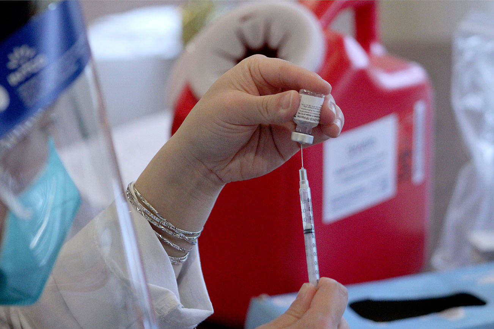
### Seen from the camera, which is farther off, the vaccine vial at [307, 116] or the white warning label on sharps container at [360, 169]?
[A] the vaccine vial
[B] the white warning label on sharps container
[B]

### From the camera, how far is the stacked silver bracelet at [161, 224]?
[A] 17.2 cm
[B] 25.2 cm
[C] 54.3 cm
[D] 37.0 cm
[C]

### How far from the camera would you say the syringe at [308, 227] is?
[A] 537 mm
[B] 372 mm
[A]

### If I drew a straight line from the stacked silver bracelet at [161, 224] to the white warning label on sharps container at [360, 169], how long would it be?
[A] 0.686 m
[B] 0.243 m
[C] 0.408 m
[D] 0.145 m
[B]

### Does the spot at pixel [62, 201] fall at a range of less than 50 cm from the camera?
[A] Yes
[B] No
[A]

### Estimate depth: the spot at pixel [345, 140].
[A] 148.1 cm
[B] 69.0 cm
[B]

